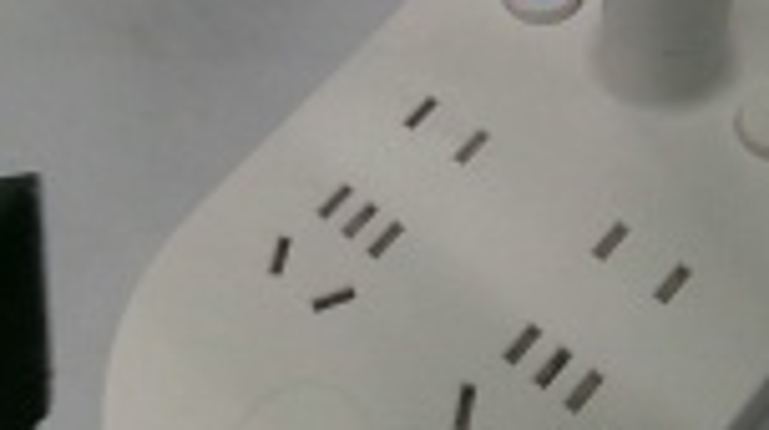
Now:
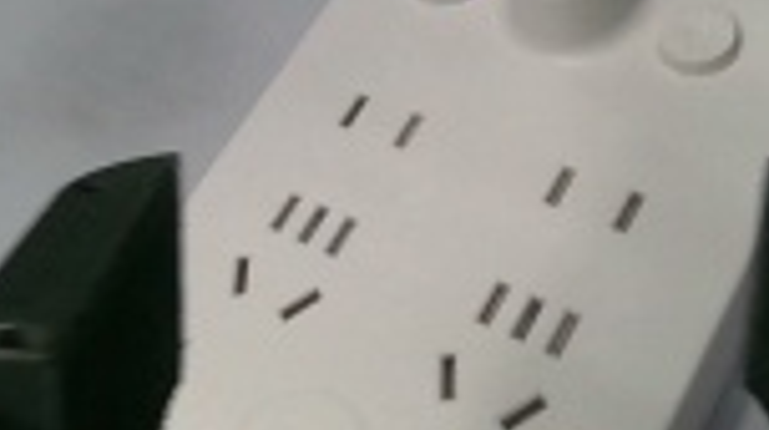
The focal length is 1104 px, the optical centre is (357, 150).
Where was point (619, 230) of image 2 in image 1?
[660, 300]
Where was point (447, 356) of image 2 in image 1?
[468, 386]
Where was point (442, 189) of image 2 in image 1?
[495, 216]
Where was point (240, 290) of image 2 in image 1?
[276, 270]
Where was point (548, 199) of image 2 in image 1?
[597, 252]
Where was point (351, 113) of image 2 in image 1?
[417, 115]
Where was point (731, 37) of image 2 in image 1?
out of view
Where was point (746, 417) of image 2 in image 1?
out of view
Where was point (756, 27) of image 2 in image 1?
out of view
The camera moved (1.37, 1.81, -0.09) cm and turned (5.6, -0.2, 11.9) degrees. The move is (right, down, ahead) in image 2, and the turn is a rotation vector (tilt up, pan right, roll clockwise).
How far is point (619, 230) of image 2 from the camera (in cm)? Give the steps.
Same point in image 1: (660, 300)
Lens distortion: small
With the camera's turn undone = (660, 300) rotated by (-5.6, 0.2, -11.9) degrees = (705, 343)
Shift in y = 343 - 230 = 113 px
Pixels from centre = 343 - 150 = 193 px
Depth = (focal length × move down - pixels from centre × move ahead) / shift = (1104 × 1.81 - 193 × (-0.09)) / 113 = (1998.24 - (-17.37)) / 113 = 2015.61 / 113 = 17.8 cm
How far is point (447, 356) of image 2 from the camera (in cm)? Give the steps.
Same point in image 1: (468, 386)
Lens distortion: small
With the camera's turn undone = (468, 386) rotated by (-5.6, 0.2, -11.9) degrees = (534, 471)
Shift in y = 471 - 356 = 115 px
Pixels from centre = 471 - 150 = 321 px
Depth = (focal length × move down - pixels from centre × move ahead) / shift = (1104 × 1.81 - 321 × (-0.09)) / 115 = (1998.24 - (-28.89)) / 115 = 2027.13 / 115 = 17.6 cm
